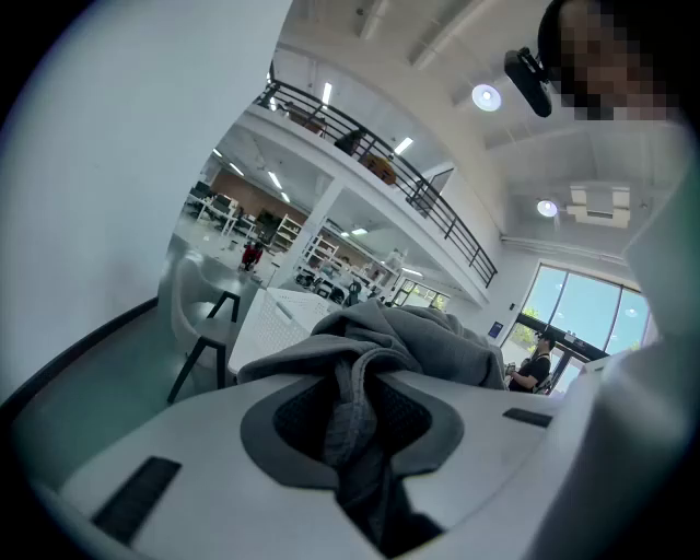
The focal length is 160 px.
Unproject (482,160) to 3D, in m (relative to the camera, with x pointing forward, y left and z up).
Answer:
(2.809, -3.256, 2.959)

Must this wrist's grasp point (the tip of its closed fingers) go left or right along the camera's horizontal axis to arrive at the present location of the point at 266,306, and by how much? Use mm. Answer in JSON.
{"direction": "left", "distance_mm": 304}

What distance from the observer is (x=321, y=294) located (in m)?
3.232

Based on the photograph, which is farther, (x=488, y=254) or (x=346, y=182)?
(x=488, y=254)

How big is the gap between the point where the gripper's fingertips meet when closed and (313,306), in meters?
0.794

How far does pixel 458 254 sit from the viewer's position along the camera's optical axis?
3.645m

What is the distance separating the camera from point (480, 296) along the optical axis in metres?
4.236

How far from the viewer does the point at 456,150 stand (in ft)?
10.148

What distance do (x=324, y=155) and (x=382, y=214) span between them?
1.565m

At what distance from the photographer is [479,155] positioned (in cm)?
276.5

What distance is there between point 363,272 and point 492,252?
4640 mm

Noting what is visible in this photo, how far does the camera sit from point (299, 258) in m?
2.964

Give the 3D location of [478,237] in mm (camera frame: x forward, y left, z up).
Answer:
(4141, -3896, 1326)

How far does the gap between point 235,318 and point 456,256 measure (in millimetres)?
4410

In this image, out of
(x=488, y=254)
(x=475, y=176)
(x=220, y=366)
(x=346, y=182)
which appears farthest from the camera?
(x=488, y=254)

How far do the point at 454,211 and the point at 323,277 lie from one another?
3.593m

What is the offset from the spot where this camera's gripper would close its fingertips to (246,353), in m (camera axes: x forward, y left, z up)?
(0.374, 0.352, -0.190)

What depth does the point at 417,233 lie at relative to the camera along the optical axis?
329.1cm

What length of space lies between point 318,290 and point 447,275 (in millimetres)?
3198

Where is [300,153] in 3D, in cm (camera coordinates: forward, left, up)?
(247.7, 86.4, 230.8)

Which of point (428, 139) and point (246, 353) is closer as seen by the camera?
point (246, 353)

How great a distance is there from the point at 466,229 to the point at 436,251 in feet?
4.455

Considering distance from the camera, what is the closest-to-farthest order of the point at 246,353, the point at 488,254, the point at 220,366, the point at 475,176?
the point at 246,353 < the point at 220,366 < the point at 475,176 < the point at 488,254

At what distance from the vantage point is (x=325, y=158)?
258.1 cm

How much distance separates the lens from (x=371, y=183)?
278.9cm

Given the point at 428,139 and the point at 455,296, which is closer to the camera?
the point at 428,139

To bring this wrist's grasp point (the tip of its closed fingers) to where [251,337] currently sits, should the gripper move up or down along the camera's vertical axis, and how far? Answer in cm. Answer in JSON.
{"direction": "down", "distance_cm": 16.0}
